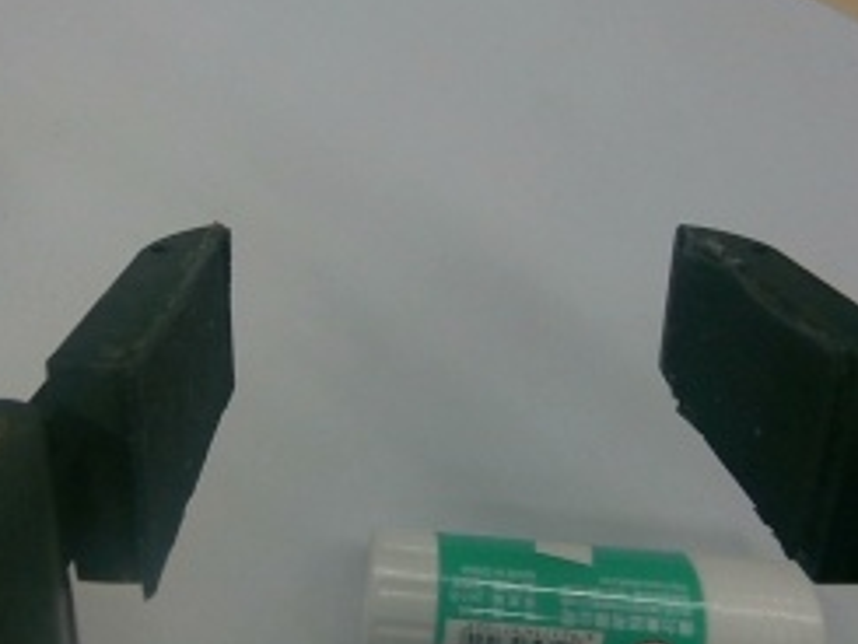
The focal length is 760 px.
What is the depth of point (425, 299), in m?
0.216
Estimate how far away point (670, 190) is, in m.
0.239
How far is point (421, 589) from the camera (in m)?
0.156
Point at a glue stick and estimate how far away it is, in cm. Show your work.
Position in the image: (467, 593)
Endpoints: (369, 593), (814, 593)
Size in pixels = 814 - 369 = 445 px
Real size ≈ 9.5 cm
Depth = focal length · real size / size in pixels = 760 · 9.5 / 445 = 16.2 cm
